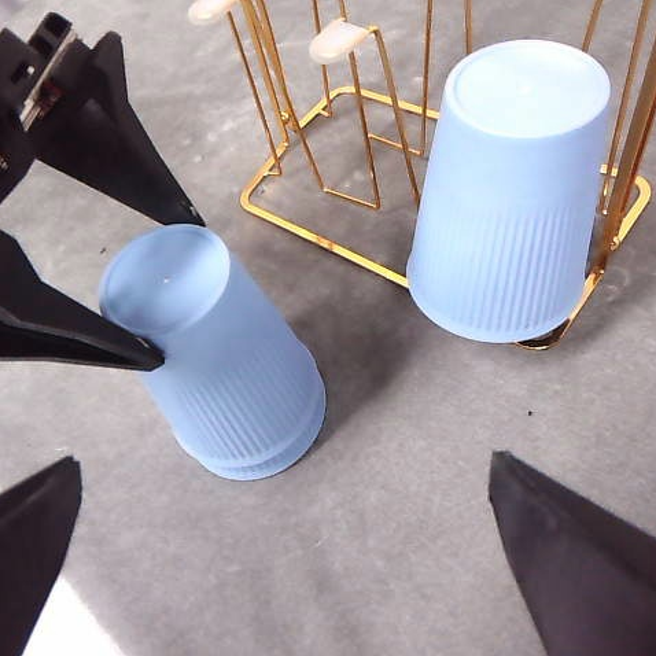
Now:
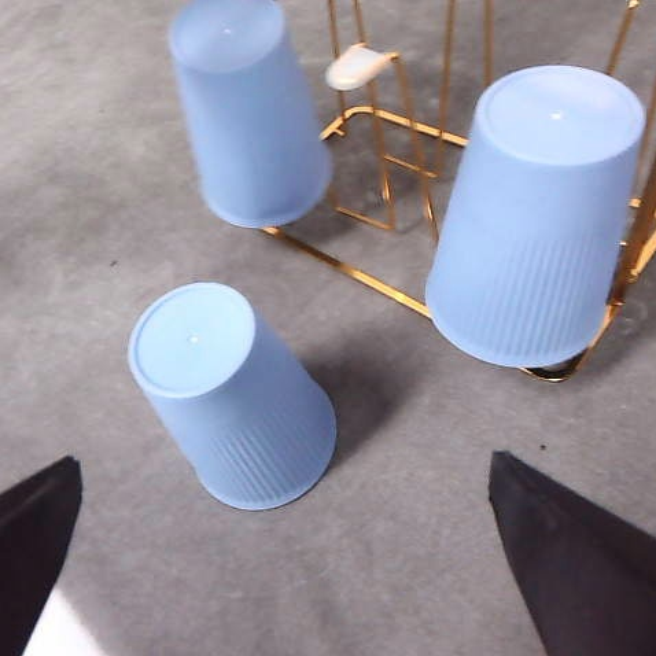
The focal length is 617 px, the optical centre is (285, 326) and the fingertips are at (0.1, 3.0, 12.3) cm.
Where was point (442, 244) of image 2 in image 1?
[420, 221]
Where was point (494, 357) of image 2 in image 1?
[477, 333]
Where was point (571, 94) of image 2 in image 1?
[541, 67]
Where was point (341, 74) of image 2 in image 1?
[321, 48]
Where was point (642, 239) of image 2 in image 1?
[622, 207]
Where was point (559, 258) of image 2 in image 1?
[533, 231]
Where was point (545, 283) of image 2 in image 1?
[521, 257]
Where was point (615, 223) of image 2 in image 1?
[586, 193]
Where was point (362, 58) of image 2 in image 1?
[342, 31]
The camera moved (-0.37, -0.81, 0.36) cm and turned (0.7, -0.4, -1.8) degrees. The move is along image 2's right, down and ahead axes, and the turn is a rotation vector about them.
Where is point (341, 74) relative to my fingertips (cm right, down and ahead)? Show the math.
Same point in image 1: (321, 48)
Lens distortion: small
With the camera's turn undone = (321, 48) rotated by (-0.7, 0.4, 1.8) degrees = (334, 58)
Shift in y = 58 - 74 = -16 px
Pixels from centre = 58 - 326 = -268 px
Depth = (focal length * move down - pixels from centre * move ahead) / shift = (617 * (-0.81) - (-268) * 0.36) / (-16) = (-499.77 - (-96.48)) / (-16) = -403.29 / (-16) = 25.2 cm
Right of the camera = (x - centre x) * depth / focal length = (341 - 285) * 25.2 / 617 = 2.3 cm
Down from the camera = (y - centre y) * depth / focal length = (74 - 326) * 25.2 / 617 = -10.3 cm
Offset = (right, down, depth) - fingertips = (2.3, -10.3, 25.2) - (0.1, 3.0, 12.3) = (2.2, -13.3, 12.9) cm
If I closed now, would that point be between the fingertips? no
